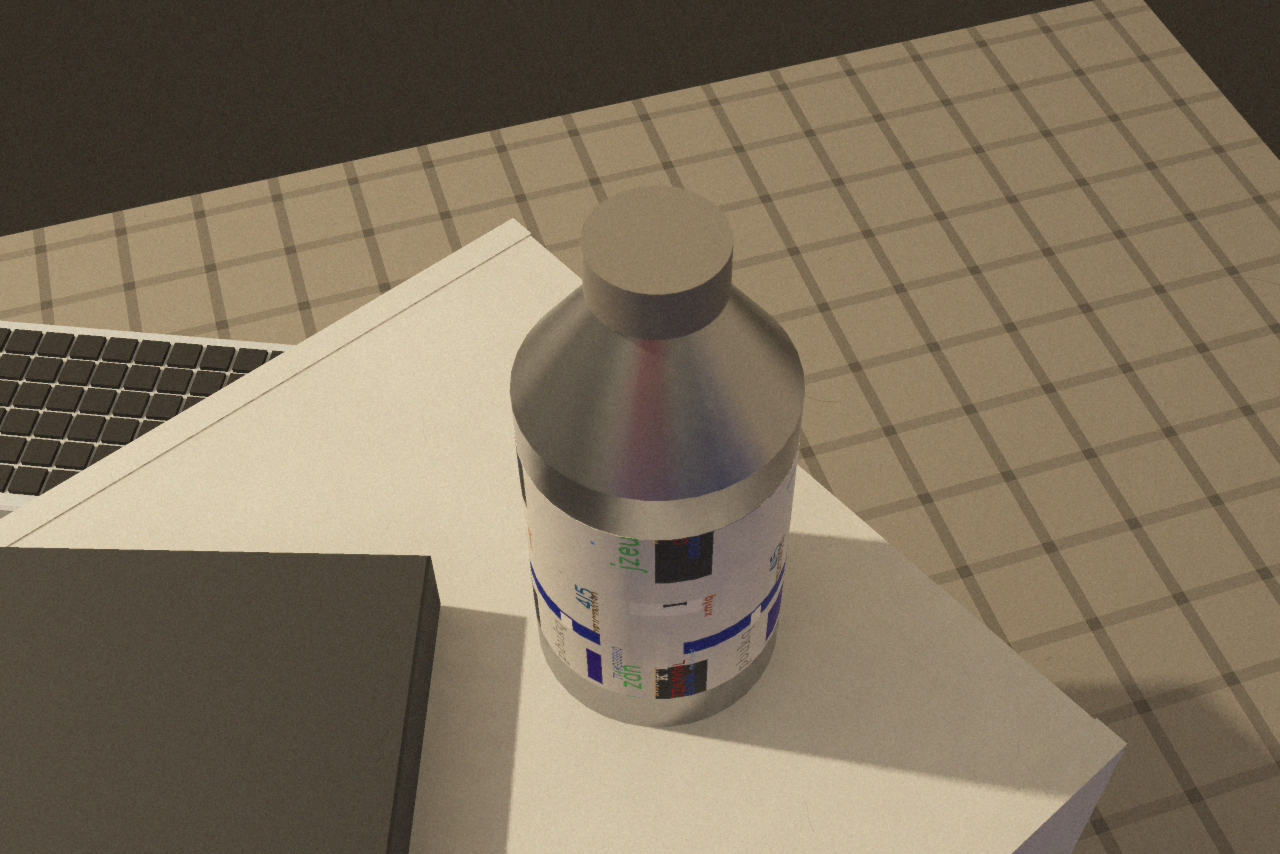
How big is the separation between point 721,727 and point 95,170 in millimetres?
2040

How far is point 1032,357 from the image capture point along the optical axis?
2.934 ft

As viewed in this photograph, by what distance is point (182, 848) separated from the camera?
0.35 metres

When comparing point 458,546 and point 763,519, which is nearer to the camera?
point 763,519

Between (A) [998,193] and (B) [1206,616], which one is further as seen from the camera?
(A) [998,193]

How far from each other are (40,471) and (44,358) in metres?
0.08

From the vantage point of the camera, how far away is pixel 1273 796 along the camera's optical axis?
2.380ft

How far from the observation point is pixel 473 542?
43.1cm

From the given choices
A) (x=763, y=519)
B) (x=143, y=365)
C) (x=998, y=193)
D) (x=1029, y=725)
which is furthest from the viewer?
(x=998, y=193)

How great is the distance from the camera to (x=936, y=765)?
1.272ft

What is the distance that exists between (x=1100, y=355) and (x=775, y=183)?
231mm

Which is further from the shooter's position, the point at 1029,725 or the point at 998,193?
the point at 998,193

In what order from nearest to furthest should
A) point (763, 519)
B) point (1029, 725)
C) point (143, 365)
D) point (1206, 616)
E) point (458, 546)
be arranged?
1. point (763, 519)
2. point (1029, 725)
3. point (458, 546)
4. point (1206, 616)
5. point (143, 365)

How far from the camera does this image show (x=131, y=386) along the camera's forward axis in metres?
0.87

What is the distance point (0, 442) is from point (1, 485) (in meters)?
0.03

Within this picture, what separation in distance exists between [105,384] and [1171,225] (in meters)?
0.64

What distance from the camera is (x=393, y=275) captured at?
3.084 ft

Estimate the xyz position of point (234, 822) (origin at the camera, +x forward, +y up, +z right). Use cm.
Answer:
(35.4, -9.0, -9.2)

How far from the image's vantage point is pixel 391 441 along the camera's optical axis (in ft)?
1.49

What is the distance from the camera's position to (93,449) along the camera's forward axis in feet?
2.76

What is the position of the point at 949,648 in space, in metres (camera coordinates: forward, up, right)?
(0.408, -0.058, 0.081)

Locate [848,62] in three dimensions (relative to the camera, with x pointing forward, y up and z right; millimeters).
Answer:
(1060, 249, 142)

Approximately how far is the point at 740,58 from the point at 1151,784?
1.79 metres
